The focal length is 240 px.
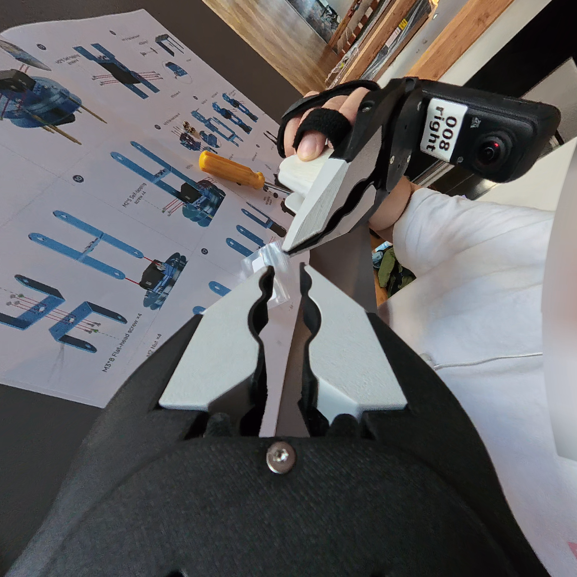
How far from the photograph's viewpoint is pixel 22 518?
0.094 m

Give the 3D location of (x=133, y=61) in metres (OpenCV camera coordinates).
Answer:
(-0.159, -0.234, 0.249)

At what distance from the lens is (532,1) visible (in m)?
3.164

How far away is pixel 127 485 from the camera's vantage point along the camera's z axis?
0.152 feet

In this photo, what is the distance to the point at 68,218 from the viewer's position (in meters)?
0.143

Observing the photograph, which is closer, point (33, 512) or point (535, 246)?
point (33, 512)

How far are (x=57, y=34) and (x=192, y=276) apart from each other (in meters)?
0.247

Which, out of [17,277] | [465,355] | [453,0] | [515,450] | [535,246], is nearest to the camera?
[17,277]

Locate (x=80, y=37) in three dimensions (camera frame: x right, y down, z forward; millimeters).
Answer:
(-190, -230, 221)

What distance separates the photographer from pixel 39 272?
127 mm

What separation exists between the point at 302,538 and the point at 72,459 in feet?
0.409

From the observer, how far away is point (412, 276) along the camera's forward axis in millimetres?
2709

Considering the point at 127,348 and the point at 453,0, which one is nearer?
the point at 127,348

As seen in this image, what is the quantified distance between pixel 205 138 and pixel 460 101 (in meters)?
0.231

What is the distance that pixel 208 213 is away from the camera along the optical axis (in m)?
0.200

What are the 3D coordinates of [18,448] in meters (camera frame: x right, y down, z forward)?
(-0.113, 0.067, 0.101)

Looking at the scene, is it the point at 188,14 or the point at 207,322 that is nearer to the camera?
the point at 207,322

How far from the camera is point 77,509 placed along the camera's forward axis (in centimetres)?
4.6

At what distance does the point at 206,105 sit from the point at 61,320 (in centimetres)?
29.1

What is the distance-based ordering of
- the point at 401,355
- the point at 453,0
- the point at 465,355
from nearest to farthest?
the point at 401,355 < the point at 465,355 < the point at 453,0

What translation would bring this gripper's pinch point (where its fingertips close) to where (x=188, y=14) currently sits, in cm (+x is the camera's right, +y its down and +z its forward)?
(-15.3, -40.5, 21.9)

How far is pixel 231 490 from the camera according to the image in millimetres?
45

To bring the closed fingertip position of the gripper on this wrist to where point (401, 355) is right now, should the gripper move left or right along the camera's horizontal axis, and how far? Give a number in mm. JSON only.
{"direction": "right", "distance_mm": 37}

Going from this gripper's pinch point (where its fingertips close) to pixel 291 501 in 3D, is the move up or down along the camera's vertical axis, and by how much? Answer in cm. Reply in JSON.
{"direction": "down", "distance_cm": 5.3}

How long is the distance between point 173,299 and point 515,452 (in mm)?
283

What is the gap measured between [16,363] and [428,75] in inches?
104.20

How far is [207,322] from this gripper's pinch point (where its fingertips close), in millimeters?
74
